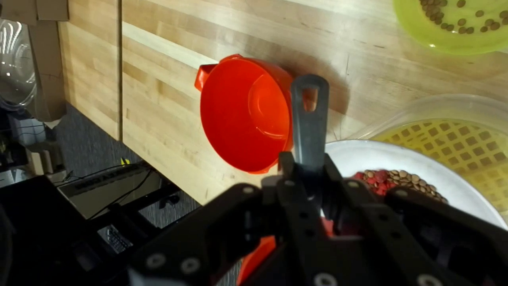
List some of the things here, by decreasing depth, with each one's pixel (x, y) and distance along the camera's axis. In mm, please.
- clear plastic container: [18, 86]; 798 mm
- cardboard box: [41, 17]; 664 mm
- red plastic bowl: [245, 103]; 421 mm
- clear plastic container: [467, 134]; 263 mm
- yellow green bowl: [410, 14]; 263 mm
- white bowl: [350, 157]; 236 mm

